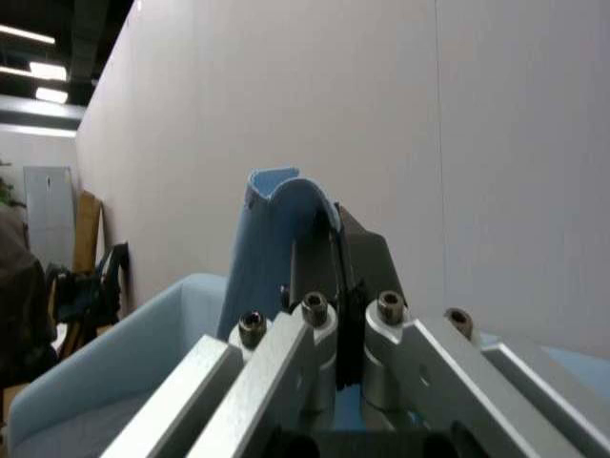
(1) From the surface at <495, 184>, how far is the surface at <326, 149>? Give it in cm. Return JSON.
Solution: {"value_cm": 42.8}
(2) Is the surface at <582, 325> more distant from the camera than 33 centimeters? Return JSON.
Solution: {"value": true}
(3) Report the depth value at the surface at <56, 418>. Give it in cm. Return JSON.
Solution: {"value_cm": 108.7}
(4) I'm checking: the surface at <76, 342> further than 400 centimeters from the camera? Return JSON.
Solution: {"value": false}
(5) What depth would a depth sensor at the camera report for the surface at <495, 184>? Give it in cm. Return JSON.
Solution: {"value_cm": 55.8}
